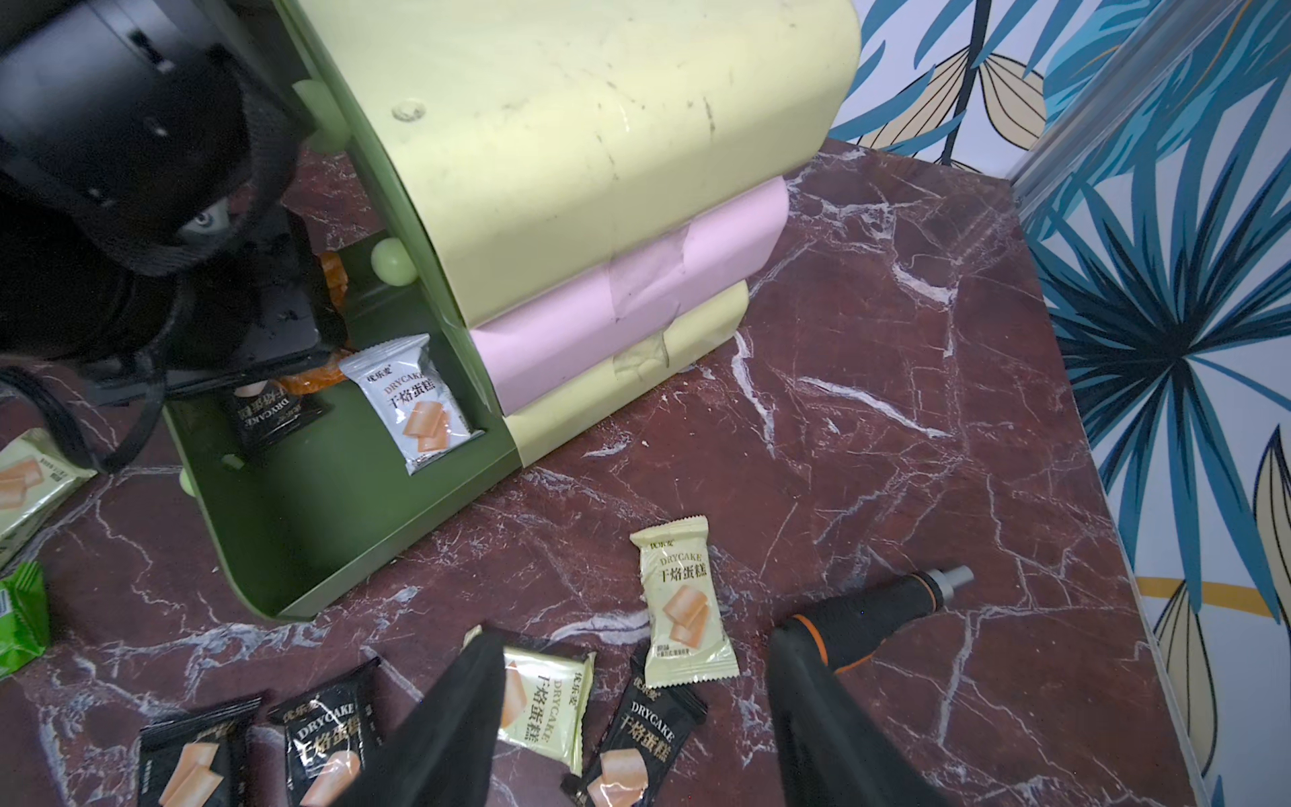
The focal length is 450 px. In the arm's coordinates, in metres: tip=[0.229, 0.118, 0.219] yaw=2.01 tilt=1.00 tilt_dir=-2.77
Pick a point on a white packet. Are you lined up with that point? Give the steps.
White packet: at (392, 371)
Where the gripper would land if lowered vertically: (599, 675)
Gap right in the picture ≈ -0.147 m
Gap up in the picture ≈ 0.161 m
Picture right, in the arm's axes = (cos(yaw), sin(yaw)) = (cos(2.01), sin(2.01)) = (-0.425, 0.905)
Picture up, in the arm's axes = (-sin(yaw), cos(yaw)) = (-0.905, -0.425)
Move = gap right × picture right + gap up × picture up = -0.147 × (-0.425, 0.905) + 0.161 × (-0.905, -0.425) = (-0.083, -0.201) m
Target = tip + move = (0.229, 0.118) + (-0.083, -0.201) = (0.146, -0.083) m
Distance to move = √((-0.083)² + (-0.201)²) = 0.217 m
Lined up (within 0.02 m)? 0.217 ≥ 0.02, so no
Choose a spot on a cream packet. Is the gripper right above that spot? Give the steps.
Cream packet: at (692, 654)
Where the gripper would land if lowered vertically: (599, 675)
Gap right in the picture ≈ 0.054 m
Gap up in the picture ≈ 0.010 m
Picture right, in the arm's axes = (cos(yaw), sin(yaw)) = (cos(2.01), sin(2.01)) = (-0.425, 0.905)
Picture up, in the arm's axes = (-sin(yaw), cos(yaw)) = (-0.905, -0.425)
Move = gap right × picture right + gap up × picture up = 0.054 × (-0.425, 0.905) + 0.010 × (-0.905, -0.425) = (-0.032, 0.045) m
Target = tip + move = (0.229, 0.118) + (-0.032, 0.045) = (0.197, 0.163) m
Distance to move = √((-0.032)² + 0.045²) = 0.055 m
Lined up (within 0.02 m)? 0.055 ≥ 0.02, so no
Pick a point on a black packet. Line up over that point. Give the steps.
Black packet: at (190, 746)
Where the gripper would land if lowered vertically: (599, 675)
Gap right in the picture ≈ -0.207 m
Gap up in the picture ≈ -0.032 m
Picture right, in the arm's axes = (cos(yaw), sin(yaw)) = (cos(2.01), sin(2.01)) = (-0.425, 0.905)
Picture up, in the arm's axes = (-sin(yaw), cos(yaw)) = (-0.905, -0.425)
Move = gap right × picture right + gap up × picture up = -0.207 × (-0.425, 0.905) + (-0.032) × (-0.905, -0.425) = (0.117, -0.174) m
Target = tip + move = (0.229, 0.118) + (0.117, -0.174) = (0.346, -0.056) m
Distance to move = √(0.117² + (-0.174)²) = 0.210 m
Lined up to begin with (within 0.02 m)? 0.210 ≥ 0.02, so no
